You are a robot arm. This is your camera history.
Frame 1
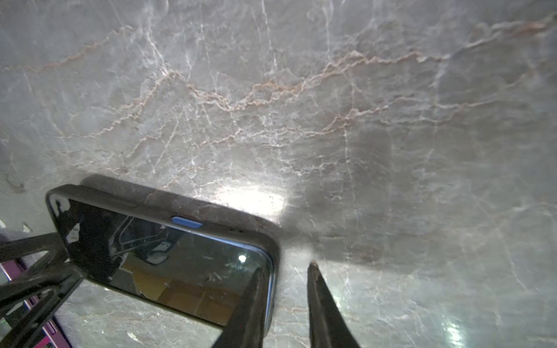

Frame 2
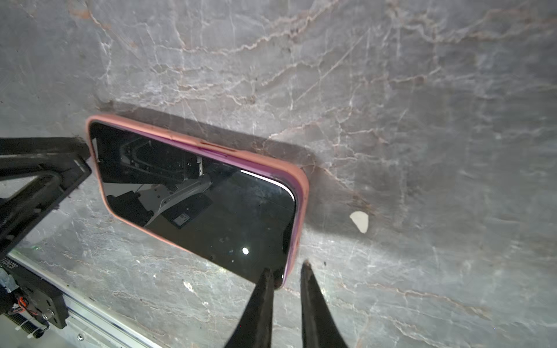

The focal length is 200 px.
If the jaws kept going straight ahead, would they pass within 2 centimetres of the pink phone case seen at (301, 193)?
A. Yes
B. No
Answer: B
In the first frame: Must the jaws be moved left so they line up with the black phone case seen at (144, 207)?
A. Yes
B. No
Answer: A
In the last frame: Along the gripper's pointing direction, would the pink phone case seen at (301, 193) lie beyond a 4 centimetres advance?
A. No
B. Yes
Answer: A
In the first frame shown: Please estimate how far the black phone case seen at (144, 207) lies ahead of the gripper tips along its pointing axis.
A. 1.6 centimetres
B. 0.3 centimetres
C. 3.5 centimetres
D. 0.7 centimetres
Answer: C
